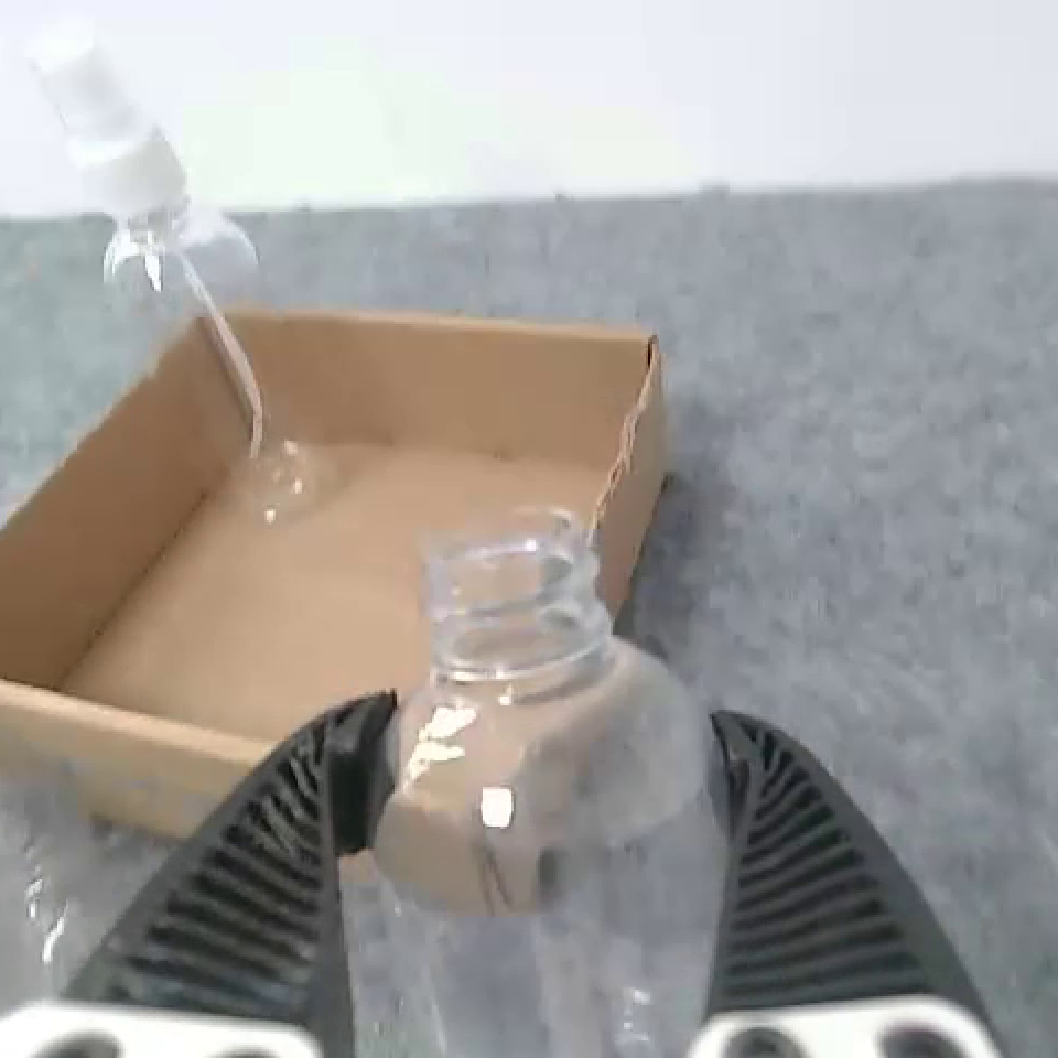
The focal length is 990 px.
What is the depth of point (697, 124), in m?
0.41
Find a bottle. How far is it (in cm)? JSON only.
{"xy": [181, 263], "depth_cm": 27.7}
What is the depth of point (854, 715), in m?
0.25
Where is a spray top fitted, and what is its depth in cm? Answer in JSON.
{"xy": [122, 155], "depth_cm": 24.6}
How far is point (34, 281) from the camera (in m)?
0.45
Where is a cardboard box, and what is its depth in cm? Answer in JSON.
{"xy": [137, 638], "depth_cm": 29.5}
